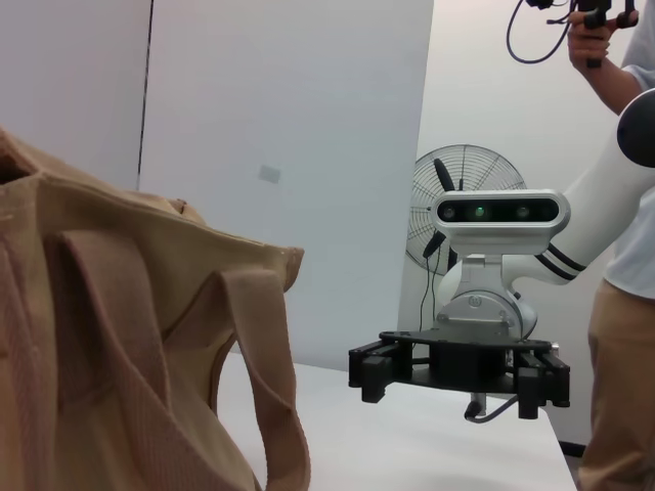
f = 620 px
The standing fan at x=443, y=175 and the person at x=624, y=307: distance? roughly 127 centimetres
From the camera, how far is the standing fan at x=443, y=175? roughly 245 centimetres
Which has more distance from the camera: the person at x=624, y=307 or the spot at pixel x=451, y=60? the spot at pixel x=451, y=60
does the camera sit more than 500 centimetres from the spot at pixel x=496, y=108 nope
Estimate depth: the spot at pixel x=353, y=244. roughly 86 centimetres
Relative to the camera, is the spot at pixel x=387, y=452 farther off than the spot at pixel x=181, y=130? nope
